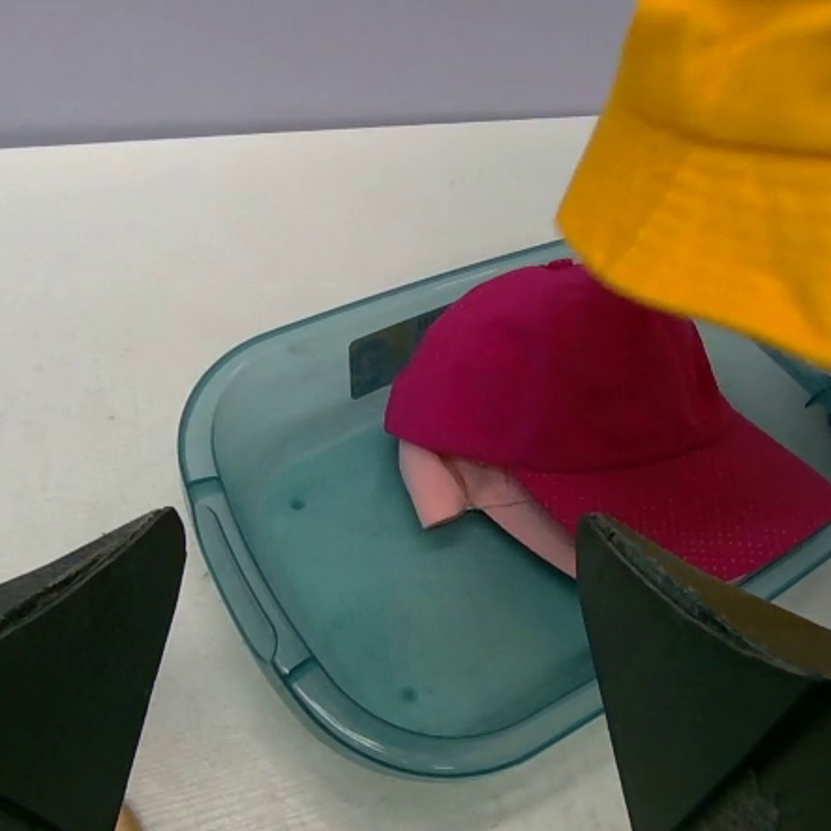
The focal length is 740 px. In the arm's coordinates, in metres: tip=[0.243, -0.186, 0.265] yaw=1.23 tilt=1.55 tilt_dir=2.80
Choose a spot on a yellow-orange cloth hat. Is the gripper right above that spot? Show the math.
Yellow-orange cloth hat: pixel (792, 179)
Going straight down, the gripper lands at: (317, 802)
Error right in the image ≈ 0.101 m
Error up in the image ≈ 0.093 m
Image right, in the arm's axes = (cos(yaw), sin(yaw)) = (cos(1.23), sin(1.23)) = (0.334, 0.942)
Image up, in the arm's axes = (-sin(yaw), cos(yaw)) = (-0.942, 0.334)
Move = error right * image right + error up * image up = 0.101 * (0.334, 0.942) + 0.093 * (-0.942, 0.334) = (-0.054, 0.126) m
Target = tip + move = (0.243, -0.186) + (-0.054, 0.126) = (0.189, -0.060) m
Distance to move = sqrt((-0.054)^2 + 0.126^2) = 0.137 m
Lined up (within 0.02 m)? 0.137 >= 0.02, so no
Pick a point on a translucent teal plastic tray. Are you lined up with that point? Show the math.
Translucent teal plastic tray: pixel (430, 648)
Going straight down, the gripper lands at: (317, 802)
Error right in the image ≈ 0.054 m
Error up in the image ≈ 0.078 m
Image right, in the arm's axes = (cos(yaw), sin(yaw)) = (cos(1.23), sin(1.23)) = (0.334, 0.942)
Image up, in the arm's axes = (-sin(yaw), cos(yaw)) = (-0.942, 0.334)
Move = error right * image right + error up * image up = 0.054 * (0.334, 0.942) + 0.078 * (-0.942, 0.334) = (-0.055, 0.077) m
Target = tip + move = (0.243, -0.186) + (-0.055, 0.077) = (0.188, -0.109) m
Distance to move = sqrt((-0.055)^2 + 0.077^2) = 0.095 m
Lined up (within 0.02 m)? 0.095 >= 0.02, so no
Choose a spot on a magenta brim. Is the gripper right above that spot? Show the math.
Magenta brim: pixel (738, 501)
Going straight down, the gripper lands at: (317, 802)
Error right in the image ≈ 0.196 m
Error up in the image ≈ 0.128 m
Image right, in the arm's axes = (cos(yaw), sin(yaw)) = (cos(1.23), sin(1.23)) = (0.334, 0.942)
Image up, in the arm's axes = (-sin(yaw), cos(yaw)) = (-0.942, 0.334)
Move = error right * image right + error up * image up = 0.196 * (0.334, 0.942) + 0.128 * (-0.942, 0.334) = (-0.055, 0.227) m
Target = tip + move = (0.243, -0.186) + (-0.055, 0.227) = (0.188, 0.041) m
Distance to move = sqrt((-0.055)^2 + 0.227^2) = 0.234 m
Lined up (within 0.02 m)? 0.234 >= 0.02, so no
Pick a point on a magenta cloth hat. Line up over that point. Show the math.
Magenta cloth hat: pixel (550, 379)
Going straight down, the gripper lands at: (317, 802)
Error right in the image ≈ 0.100 m
Error up in the image ≈ 0.183 m
Image right, in the arm's axes = (cos(yaw), sin(yaw)) = (cos(1.23), sin(1.23)) = (0.334, 0.942)
Image up, in the arm's axes = (-sin(yaw), cos(yaw)) = (-0.942, 0.334)
Move = error right * image right + error up * image up = 0.100 * (0.334, 0.942) + 0.183 * (-0.942, 0.334) = (-0.139, 0.155) m
Target = tip + move = (0.243, -0.186) + (-0.139, 0.155) = (0.104, -0.031) m
Distance to move = sqrt((-0.139)^2 + 0.155^2) = 0.208 m
Lined up before the move (within 0.02 m)? 0.208 >= 0.02, so no
